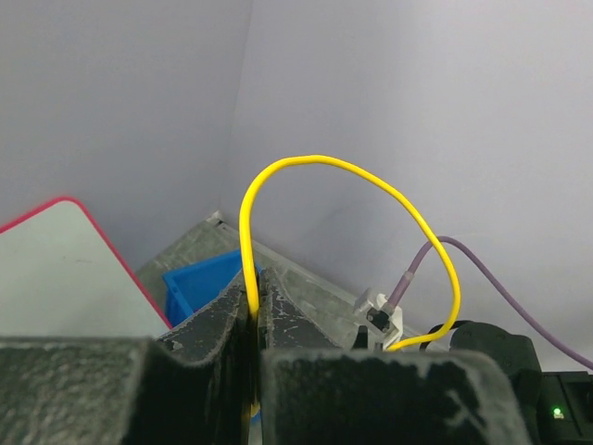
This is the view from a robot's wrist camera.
**Question:** Distance of the surface at [178, 198] relative to the surface at [523, 90]?
A) 586 millimeters
B) 279 millimeters
C) 404 millimeters
D) 193 millimeters
**Answer:** A)

**Question:** Quick one: depth of the surface at [38, 260]?
A) 466 millimeters
B) 686 millimeters
**Answer:** A)

**Question:** Need the farther of the surface at [156, 70] and the surface at [178, 198] from the camera.
A) the surface at [178, 198]
B) the surface at [156, 70]
**Answer:** A)

**Question:** Can you tell if the surface at [305, 216] is closer to the camera than the surface at [215, 65]?
A) Yes
B) No
**Answer:** B)

